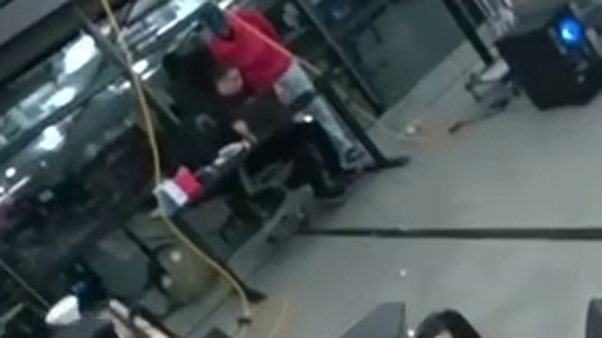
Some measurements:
- I'd like to know which is nearer the camera: pixel 482,282 or pixel 569,30.
- Pixel 482,282.
- What depth would a depth sensor at the camera report for pixel 292,290?
- 14.2 feet.
- Tell me the distance from the viewpoint to pixel 81,180.
- 15.0 feet.
- nearer the camera? pixel 474,113 or pixel 478,155
- Pixel 478,155.
- What's the distance from my viewpoint to pixel 81,250?
- 15.0 feet.
